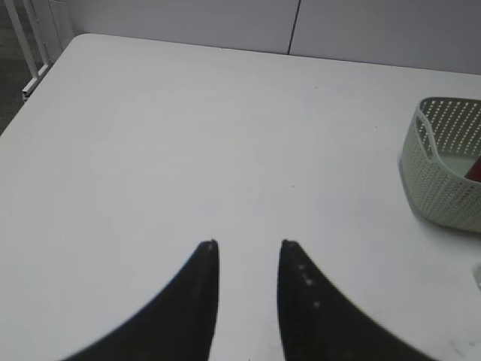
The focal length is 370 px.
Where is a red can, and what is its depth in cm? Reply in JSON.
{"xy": [473, 170], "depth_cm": 39.5}
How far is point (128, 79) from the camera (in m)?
0.560
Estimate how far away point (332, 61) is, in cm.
63.5
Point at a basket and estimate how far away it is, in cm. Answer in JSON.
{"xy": [432, 189], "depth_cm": 36.7}
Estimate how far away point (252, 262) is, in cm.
35.9
